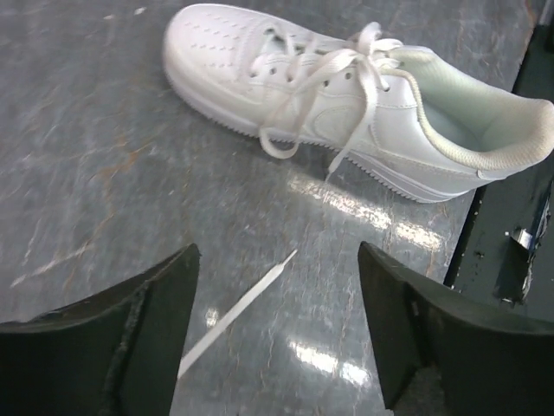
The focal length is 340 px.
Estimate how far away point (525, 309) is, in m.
0.307
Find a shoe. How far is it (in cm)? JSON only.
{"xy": [435, 133], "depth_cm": 21.8}
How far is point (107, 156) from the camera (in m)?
0.285
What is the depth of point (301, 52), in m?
0.234
